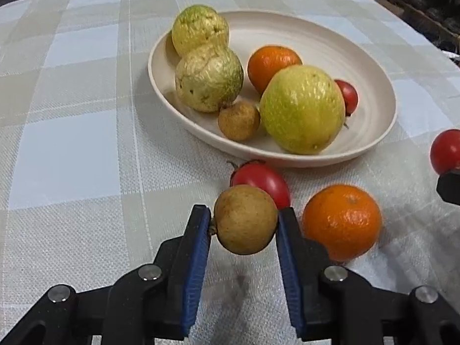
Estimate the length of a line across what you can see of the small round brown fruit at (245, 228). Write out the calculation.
Physical size ≈ 3.0 cm
Edge pixels: (245, 183), (245, 255)
Size in pixels = 255 - 183 = 72 px
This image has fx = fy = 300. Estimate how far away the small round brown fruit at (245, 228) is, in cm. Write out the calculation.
Depth = focal length · physical size / size in pixels = 300 · 3.0 / 72 = 12.5 cm
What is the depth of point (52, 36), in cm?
32.8
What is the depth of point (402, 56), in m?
0.39
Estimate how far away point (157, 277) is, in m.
0.07
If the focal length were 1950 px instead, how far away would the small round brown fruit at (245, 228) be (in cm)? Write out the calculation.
Depth = focal length · physical size / size in pixels = 1950 · 3.0 / 72 = 81.2 cm
